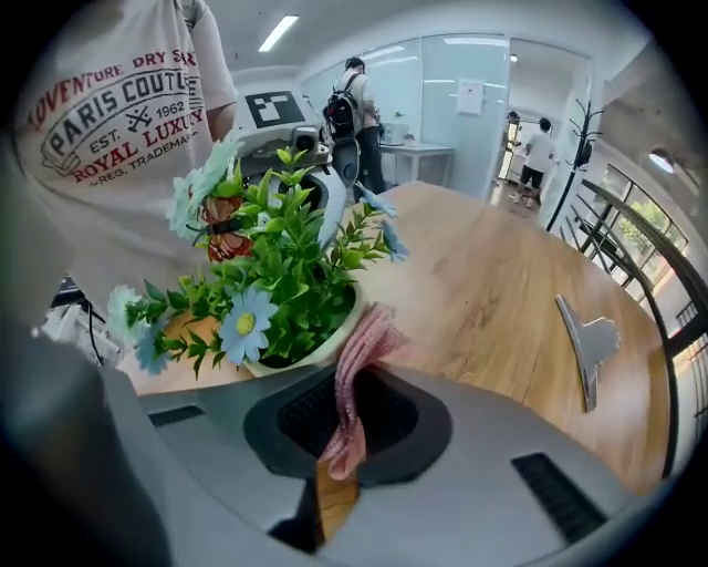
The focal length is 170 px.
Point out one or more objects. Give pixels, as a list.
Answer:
- pink cloth (347,388)
- metal clip (586,339)
- white pot (331,341)

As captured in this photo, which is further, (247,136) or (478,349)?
(478,349)

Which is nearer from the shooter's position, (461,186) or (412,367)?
(412,367)

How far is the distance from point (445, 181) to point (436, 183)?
5.85 inches

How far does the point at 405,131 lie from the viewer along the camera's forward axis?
4.718ft

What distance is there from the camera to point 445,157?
6.165ft

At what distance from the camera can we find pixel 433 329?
0.181 m

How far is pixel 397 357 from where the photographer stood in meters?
0.165

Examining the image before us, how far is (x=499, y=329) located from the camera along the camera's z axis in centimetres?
16.5

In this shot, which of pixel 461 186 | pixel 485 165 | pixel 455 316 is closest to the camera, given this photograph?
pixel 455 316

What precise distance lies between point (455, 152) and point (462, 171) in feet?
0.910

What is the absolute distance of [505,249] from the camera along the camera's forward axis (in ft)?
0.854

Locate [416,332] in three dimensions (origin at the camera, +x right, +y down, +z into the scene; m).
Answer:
(0.071, 0.062, 0.181)

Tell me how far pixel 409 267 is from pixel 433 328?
104 millimetres

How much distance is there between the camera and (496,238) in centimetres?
28.5

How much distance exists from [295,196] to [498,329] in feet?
0.826

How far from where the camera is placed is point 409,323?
0.190 m

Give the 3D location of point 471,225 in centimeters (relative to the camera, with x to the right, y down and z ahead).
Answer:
(26.2, -11.9, 32.2)
